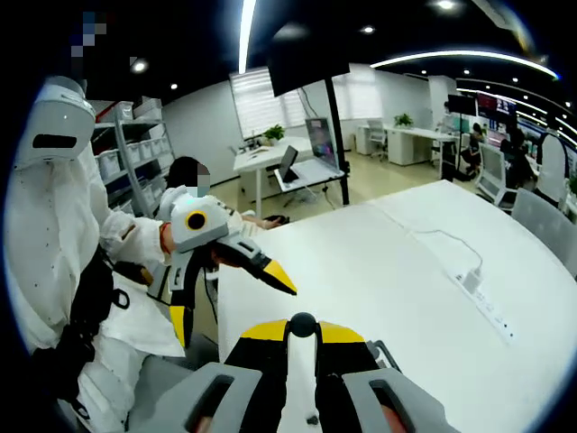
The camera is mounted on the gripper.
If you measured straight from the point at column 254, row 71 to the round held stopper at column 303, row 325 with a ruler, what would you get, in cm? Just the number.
481.1
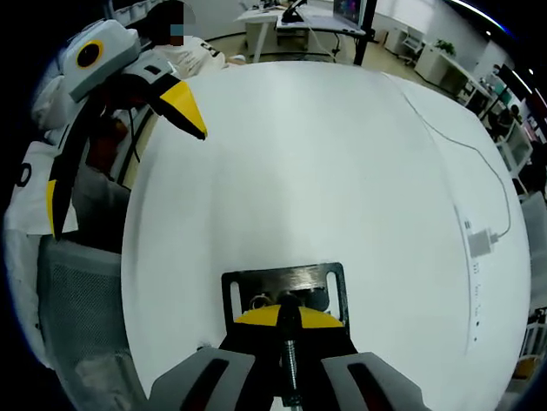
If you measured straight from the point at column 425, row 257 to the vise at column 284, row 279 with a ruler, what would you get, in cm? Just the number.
20.4
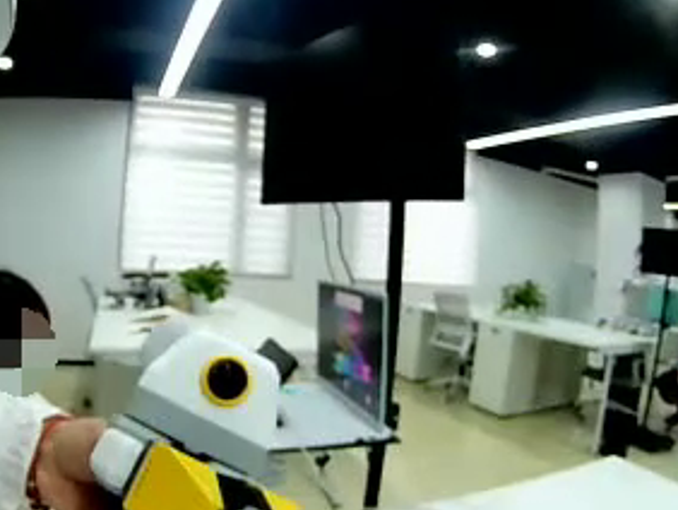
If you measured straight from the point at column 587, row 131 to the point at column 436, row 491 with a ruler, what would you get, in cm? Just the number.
442.4
